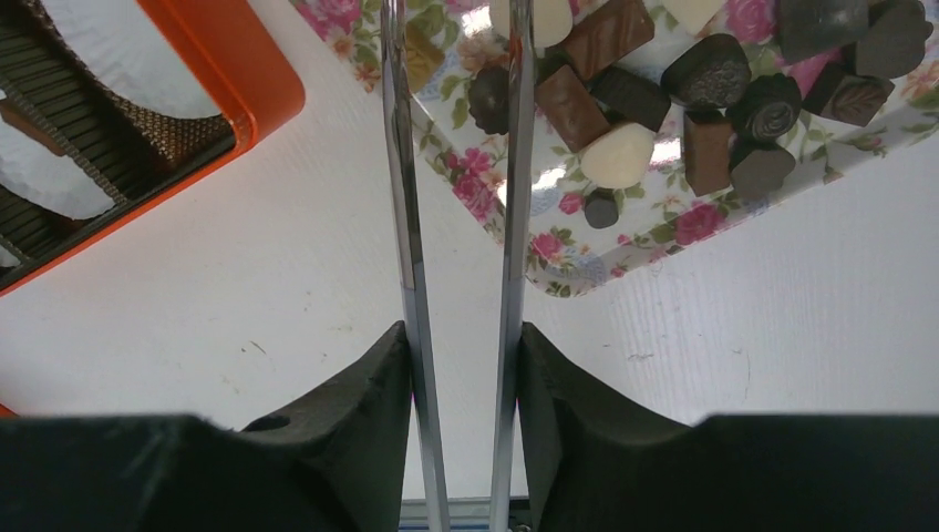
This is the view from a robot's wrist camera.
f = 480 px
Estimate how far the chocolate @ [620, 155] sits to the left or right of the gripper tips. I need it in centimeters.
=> Probably 7.1 cm to the right.
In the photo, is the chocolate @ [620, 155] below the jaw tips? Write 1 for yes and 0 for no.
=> 0.
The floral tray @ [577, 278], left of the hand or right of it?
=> That's right.
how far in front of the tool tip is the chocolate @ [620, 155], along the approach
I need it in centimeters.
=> Roughly 9.9 cm.
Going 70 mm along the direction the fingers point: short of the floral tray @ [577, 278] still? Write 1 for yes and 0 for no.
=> 1
